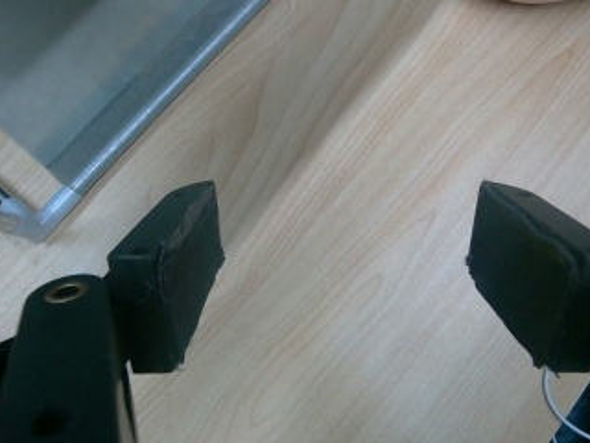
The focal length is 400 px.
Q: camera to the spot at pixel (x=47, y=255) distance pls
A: Roughly 23 centimetres from the viewpoint.
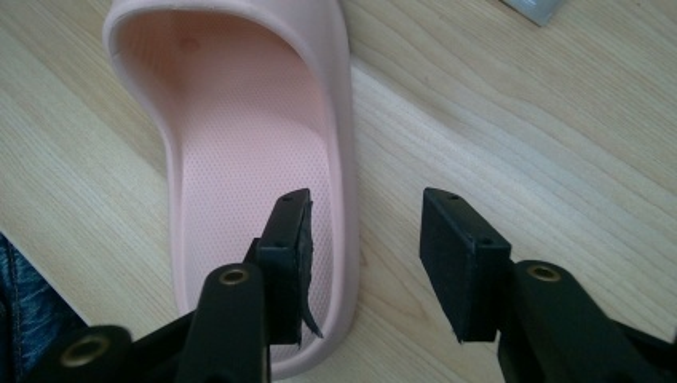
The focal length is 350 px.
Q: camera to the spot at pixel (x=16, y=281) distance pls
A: Roughly 21 centimetres from the viewpoint.
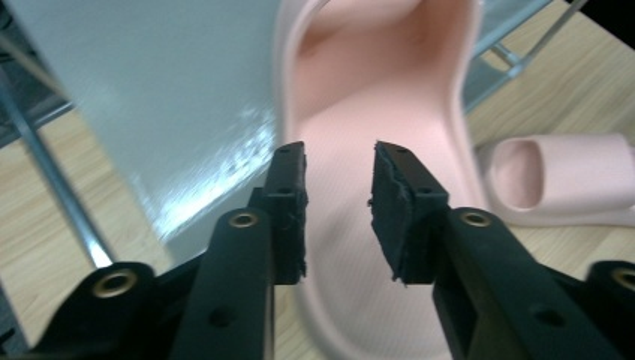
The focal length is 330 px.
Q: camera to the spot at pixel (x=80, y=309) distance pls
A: Roughly 5 centimetres from the viewpoint.
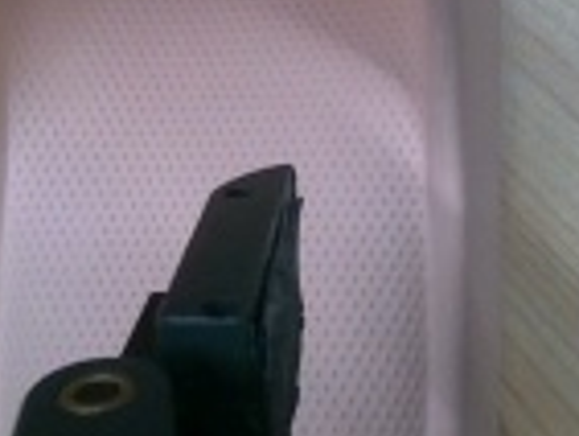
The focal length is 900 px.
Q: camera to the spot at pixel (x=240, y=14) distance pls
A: Roughly 16 centimetres from the viewpoint.
